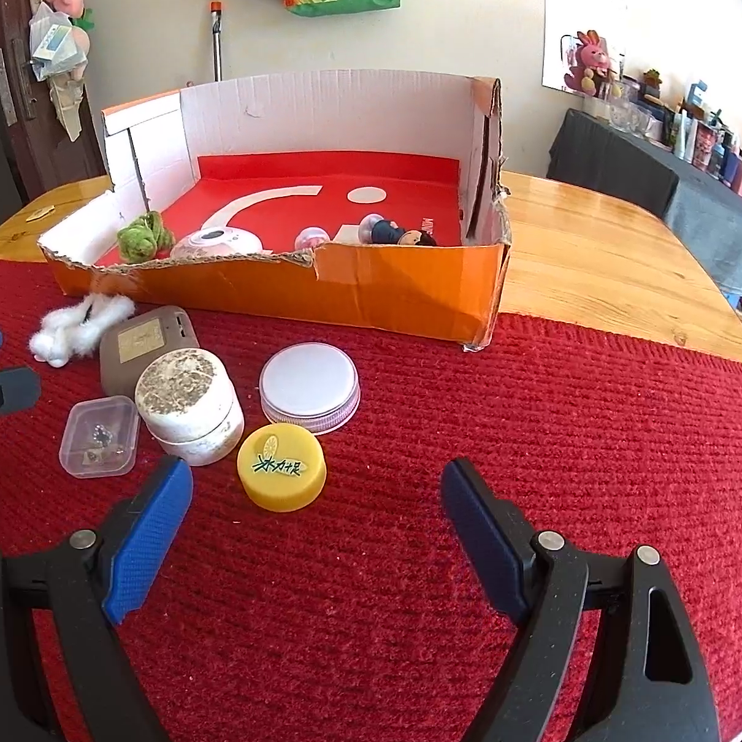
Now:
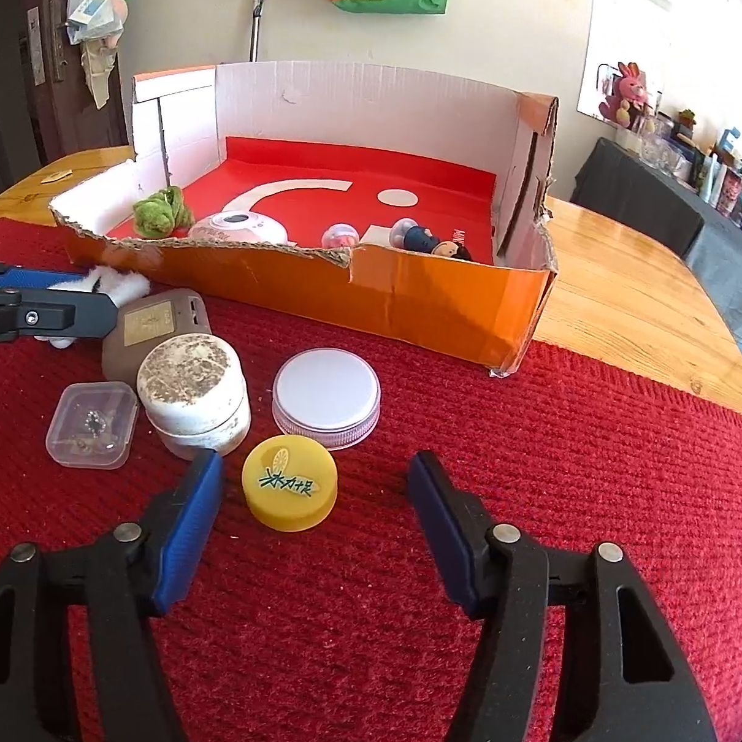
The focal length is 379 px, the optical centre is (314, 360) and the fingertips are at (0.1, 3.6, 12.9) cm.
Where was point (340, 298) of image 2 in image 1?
[313, 296]
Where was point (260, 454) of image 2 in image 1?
[252, 443]
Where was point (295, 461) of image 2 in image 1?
[283, 446]
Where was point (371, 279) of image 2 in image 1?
[336, 275]
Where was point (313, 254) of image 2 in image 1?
[279, 258]
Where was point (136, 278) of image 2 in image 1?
[122, 300]
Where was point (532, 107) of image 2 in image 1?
[482, 90]
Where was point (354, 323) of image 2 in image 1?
[330, 318]
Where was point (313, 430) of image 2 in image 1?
[299, 418]
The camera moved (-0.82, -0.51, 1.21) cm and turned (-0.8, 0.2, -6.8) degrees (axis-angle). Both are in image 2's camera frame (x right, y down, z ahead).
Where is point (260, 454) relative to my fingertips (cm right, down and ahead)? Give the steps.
In image 1: (252, 443)
Lens distortion: small
Corrected for the turn = (252, 443) rotated by (0.8, -0.2, 6.8) degrees = (242, 430)
Disparity in y = 430 - 454 = -24 px
Pixels from centre = 430 - 360 = 70 px
Depth = (focal length · move down - pixels from centre · move ahead) / disparity = (379 · (-0.51) - 70 · 1.21) / (-24) = (-193.29 - 84.7) / (-24) = -277.99 / (-24) = 11.6 cm
Right of the camera = (x - centre x) · depth / focal length = (260 - 314) · 11.6 / 379 = -1.7 cm
Down from the camera = (y - centre y) · depth / focal length = (454 - 360) · 11.6 / 379 = 2.9 cm
From the fingertips = (right, down, depth) - fingertips = (-1.7, 2.9, 11.6) - (0.1, 3.6, 12.9) = (-1.8, -0.7, -1.3) cm
Between the fingers? yes
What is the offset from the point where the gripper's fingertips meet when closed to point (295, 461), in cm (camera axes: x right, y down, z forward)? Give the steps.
In image 1: (283, 446)
Lens distortion: small
Corrected for the turn = (283, 446) rotated by (0.8, -0.2, 6.8) degrees = (272, 436)
Disparity in y = 436 - 461 = -25 px
Pixels from centre = 436 - 360 = 76 px
Depth = (focal length · move down - pixels from centre · move ahead) / disparity = (379 · (-0.51) - 76 · 1.21) / (-25) = (-193.29 - 91.96) / (-25) = -285.25 / (-25) = 11.4 cm
Right of the camera = (x - centre x) · depth / focal length = (295 - 314) · 11.4 / 379 = -0.6 cm
Down from the camera = (y - centre y) · depth / focal length = (461 - 360) · 11.4 / 379 = 3.0 cm
From the fingertips = (right, down, depth) - fingertips = (-0.6, 3.0, 11.4) - (0.1, 3.6, 12.9) = (-0.7, -0.6, -1.5) cm
Between the fingers? yes
